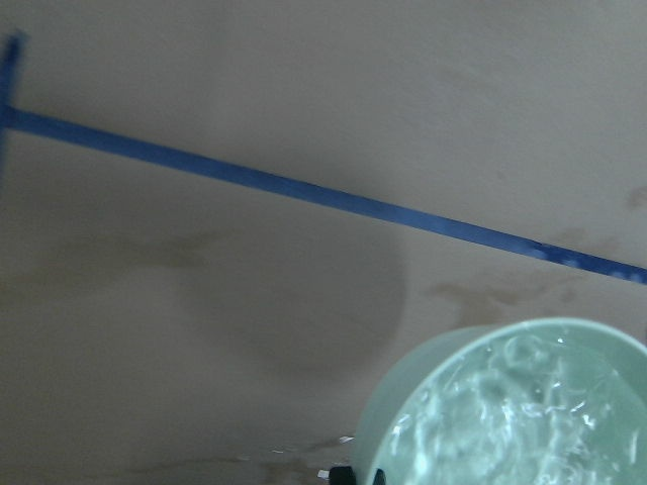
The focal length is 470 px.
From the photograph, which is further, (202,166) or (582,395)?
(202,166)

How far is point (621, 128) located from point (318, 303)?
0.225 meters

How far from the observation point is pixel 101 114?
9.04 inches

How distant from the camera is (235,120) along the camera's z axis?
24.5cm

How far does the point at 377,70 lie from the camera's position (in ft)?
0.861

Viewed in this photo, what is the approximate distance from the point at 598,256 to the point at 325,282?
17.9 cm

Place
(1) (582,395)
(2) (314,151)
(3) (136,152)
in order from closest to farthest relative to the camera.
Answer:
(1) (582,395)
(3) (136,152)
(2) (314,151)

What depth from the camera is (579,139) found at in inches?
11.54

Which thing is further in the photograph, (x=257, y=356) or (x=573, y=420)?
(x=257, y=356)

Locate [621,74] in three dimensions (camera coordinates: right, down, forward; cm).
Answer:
(19.1, -11.0, 30.0)

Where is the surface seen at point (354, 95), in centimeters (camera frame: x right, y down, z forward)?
(1.7, -8.3, 25.9)

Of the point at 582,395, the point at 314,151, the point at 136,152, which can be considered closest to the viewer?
the point at 582,395

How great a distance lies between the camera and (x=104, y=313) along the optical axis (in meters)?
0.230

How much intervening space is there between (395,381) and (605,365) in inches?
3.52

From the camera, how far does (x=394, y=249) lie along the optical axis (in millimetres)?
266

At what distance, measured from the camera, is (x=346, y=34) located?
0.258 m

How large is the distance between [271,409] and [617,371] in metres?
0.163

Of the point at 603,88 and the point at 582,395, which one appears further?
the point at 603,88

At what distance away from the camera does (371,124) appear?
10.30 inches

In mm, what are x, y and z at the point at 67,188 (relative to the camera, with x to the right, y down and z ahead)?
(-124, -27, 226)

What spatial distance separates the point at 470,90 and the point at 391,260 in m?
0.111

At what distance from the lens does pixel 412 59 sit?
26.7cm
